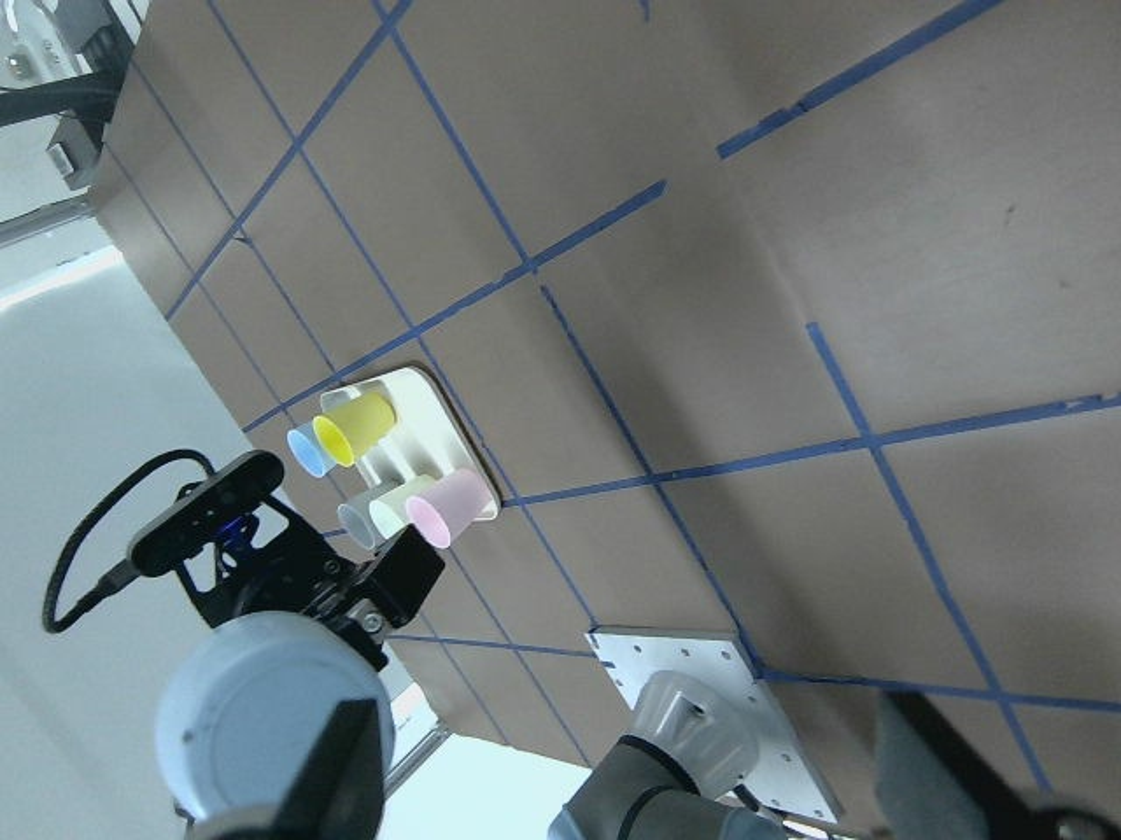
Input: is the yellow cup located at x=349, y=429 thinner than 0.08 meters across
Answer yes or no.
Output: yes
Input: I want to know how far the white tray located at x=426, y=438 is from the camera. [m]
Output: 1.054
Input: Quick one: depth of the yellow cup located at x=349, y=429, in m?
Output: 1.025
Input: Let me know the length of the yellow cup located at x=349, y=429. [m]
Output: 0.096
